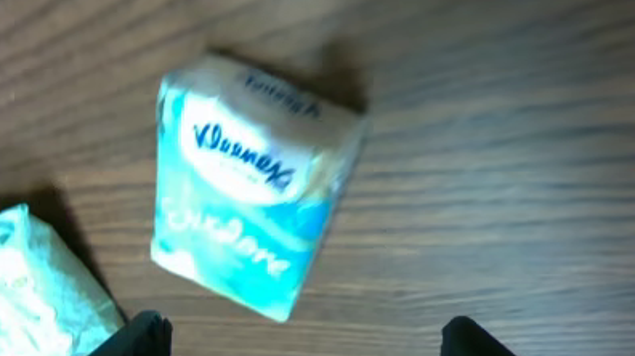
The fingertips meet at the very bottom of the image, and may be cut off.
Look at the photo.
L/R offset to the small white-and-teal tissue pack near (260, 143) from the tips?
Close to 0.6in to the left.
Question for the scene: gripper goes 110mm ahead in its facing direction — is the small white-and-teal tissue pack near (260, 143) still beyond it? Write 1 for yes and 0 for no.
0
